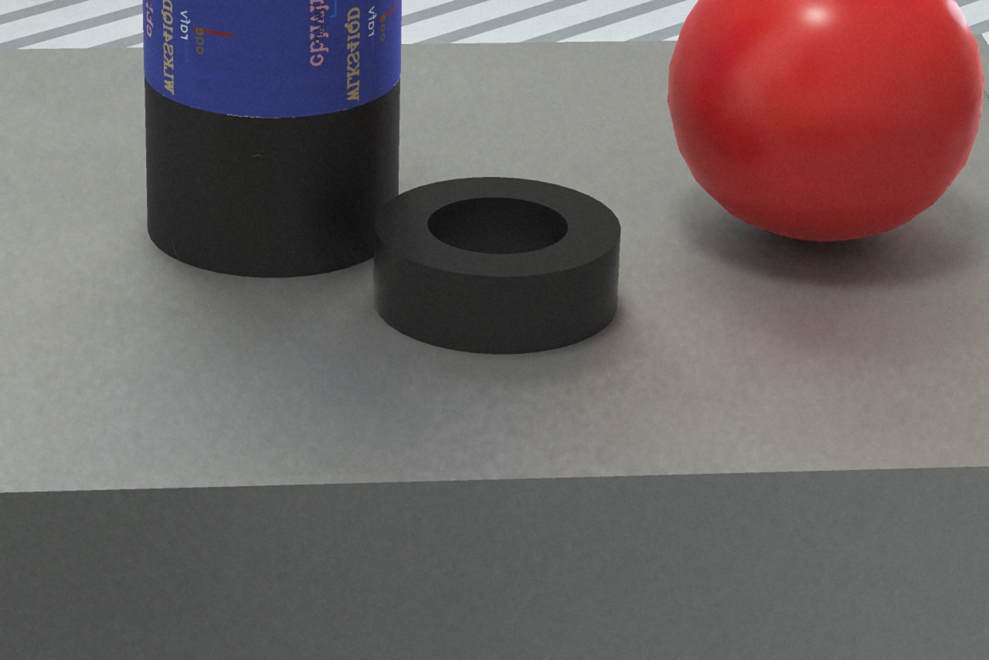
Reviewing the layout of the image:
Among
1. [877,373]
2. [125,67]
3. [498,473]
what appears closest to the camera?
[498,473]

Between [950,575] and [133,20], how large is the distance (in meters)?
1.79

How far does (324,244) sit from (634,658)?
0.428ft

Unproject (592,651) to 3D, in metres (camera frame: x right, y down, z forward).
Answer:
(0.021, 0.068, 0.726)

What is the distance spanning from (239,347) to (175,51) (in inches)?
2.81

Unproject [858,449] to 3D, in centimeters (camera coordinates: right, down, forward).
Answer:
(7.7, 2.5, 72.2)

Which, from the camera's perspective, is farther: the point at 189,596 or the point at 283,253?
the point at 283,253

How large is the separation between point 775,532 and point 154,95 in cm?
18.3

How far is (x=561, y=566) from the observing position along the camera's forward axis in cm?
71.6

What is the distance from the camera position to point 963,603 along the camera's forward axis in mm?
730

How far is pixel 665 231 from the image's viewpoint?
0.82 meters

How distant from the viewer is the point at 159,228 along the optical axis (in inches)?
31.60

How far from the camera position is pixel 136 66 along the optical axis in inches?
35.87

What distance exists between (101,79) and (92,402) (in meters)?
0.19

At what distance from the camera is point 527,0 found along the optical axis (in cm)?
251.9

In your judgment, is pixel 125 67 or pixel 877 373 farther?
pixel 125 67

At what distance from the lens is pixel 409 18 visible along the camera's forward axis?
8.129 feet

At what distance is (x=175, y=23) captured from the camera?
0.77 meters

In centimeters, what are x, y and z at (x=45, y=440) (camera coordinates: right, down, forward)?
(-9.4, 2.3, 71.6)

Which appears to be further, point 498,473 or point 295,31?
point 295,31

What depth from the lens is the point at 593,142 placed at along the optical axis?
34.32 inches

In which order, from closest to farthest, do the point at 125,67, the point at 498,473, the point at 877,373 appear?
1. the point at 498,473
2. the point at 877,373
3. the point at 125,67

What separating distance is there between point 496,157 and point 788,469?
0.18 m
